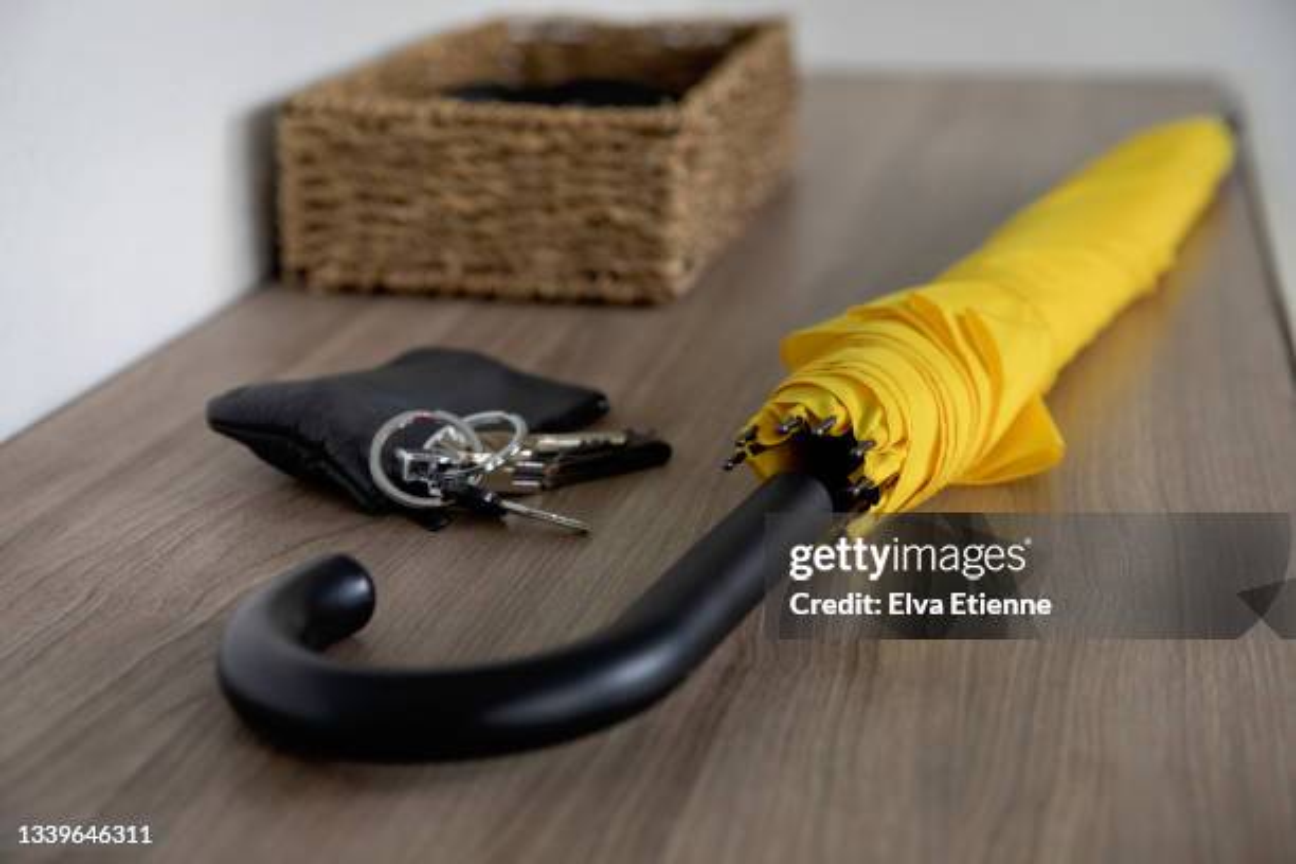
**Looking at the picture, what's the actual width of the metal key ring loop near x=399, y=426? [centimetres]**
Approximately 3.0 cm.

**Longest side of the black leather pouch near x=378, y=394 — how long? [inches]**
Around 4.5 in, longest side.

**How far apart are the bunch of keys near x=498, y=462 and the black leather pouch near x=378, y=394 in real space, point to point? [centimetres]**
I'd say 5.2 cm.

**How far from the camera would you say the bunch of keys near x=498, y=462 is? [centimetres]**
Depth: 78.1 cm.

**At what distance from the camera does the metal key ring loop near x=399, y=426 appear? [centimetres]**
The camera is 77.9 cm from the metal key ring loop near x=399, y=426.

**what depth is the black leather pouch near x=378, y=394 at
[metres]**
Around 0.811 m.

